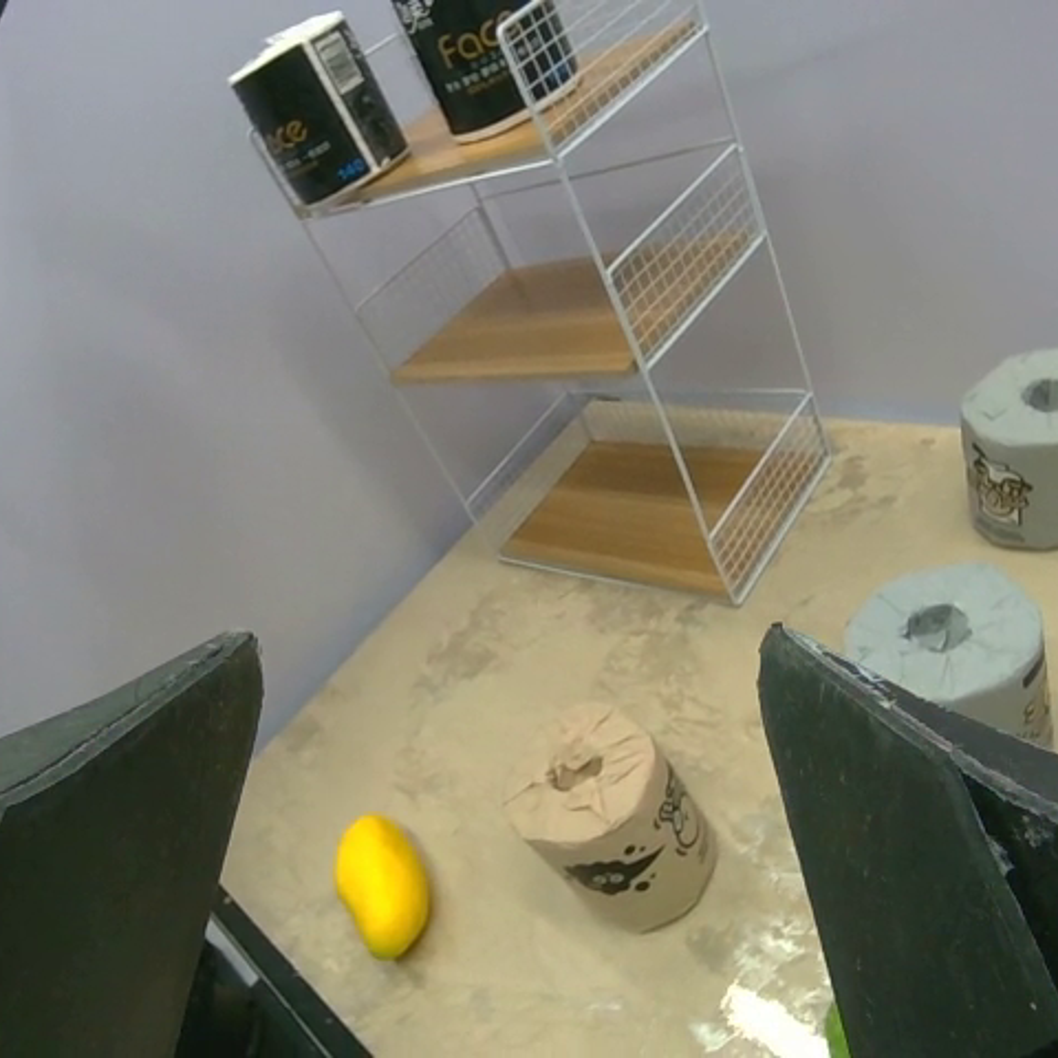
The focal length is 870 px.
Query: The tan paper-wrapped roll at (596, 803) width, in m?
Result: 0.092 meters
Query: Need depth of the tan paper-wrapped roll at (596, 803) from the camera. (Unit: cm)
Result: 52.5 centimeters
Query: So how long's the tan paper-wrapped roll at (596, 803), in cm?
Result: 14.4 centimeters
